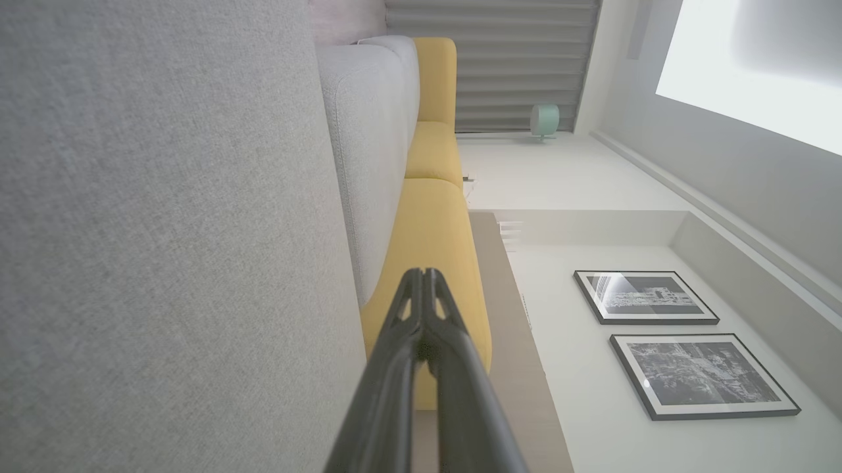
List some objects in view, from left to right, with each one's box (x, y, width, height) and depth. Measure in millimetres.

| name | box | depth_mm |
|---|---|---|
| grey window blind | [386, 0, 213, 132] | 3293 |
| light green lamp | [530, 104, 30, 37] | 3051 |
| black framed picture | [574, 271, 146, 54] | 1738 |
| black framed picture | [610, 334, 191, 86] | 1332 |

